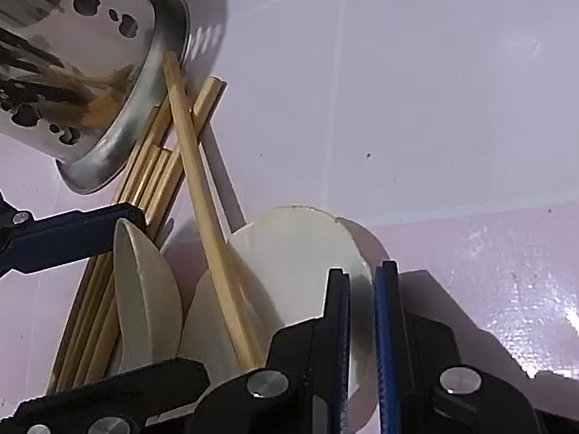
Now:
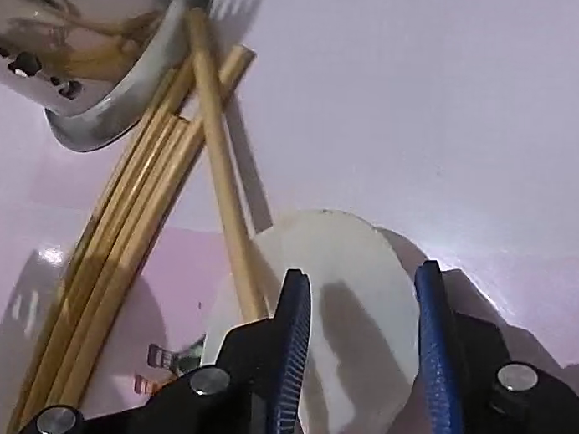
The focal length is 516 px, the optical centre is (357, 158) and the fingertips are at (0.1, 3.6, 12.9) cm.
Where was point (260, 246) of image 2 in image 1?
[235, 247]
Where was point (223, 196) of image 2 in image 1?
[200, 210]
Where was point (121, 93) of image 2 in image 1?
[116, 136]
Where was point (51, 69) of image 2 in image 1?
[50, 118]
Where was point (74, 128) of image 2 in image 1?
[80, 174]
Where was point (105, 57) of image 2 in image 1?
[102, 107]
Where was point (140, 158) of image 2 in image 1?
[131, 188]
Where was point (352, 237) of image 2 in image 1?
[318, 231]
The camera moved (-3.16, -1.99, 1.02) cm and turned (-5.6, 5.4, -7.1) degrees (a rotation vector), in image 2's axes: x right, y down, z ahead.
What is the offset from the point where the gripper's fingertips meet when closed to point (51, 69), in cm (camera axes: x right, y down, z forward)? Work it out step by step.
In image 1: (50, 118)
Lens distortion: too large to triangulate
Depth by eye ≈ 17.6 cm
Right of the camera ≈ -12.1 cm
Down from the camera ≈ -3.5 cm
From the fingertips = (right, down, depth) - fingertips = (-12.1, -3.5, 17.6) - (0.1, 3.6, 12.9) = (-12.2, -7.1, 4.7) cm
Between the fingers? no
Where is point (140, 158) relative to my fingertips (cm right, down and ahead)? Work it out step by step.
In image 1: (131, 188)
Lens distortion: large, but it mostly cancels out here
Corrected for the turn = (131, 188) rotated by (5.6, -5.4, 7.1) degrees = (71, 105)
Shift in x = 71 - 140 = -69 px
Pixels from centre = 71 - 357 = -286 px
Depth = (focal length * move right - pixels from centre * move ahead) / shift = (516 * (-3.16) - (-286) * 1.02) / (-69) = (-1630.56 - (-291.72)) / (-69) = -1338.84 / (-69) = 19.4 cm
Right of the camera ≈ -8.7 cm
Down from the camera ≈ 0.0 cm
From the fingertips = (right, down, depth) - fingertips = (-8.7, 0.0, 19.4) - (0.1, 3.6, 12.9) = (-8.8, -3.6, 6.5) cm
Between the fingers? no
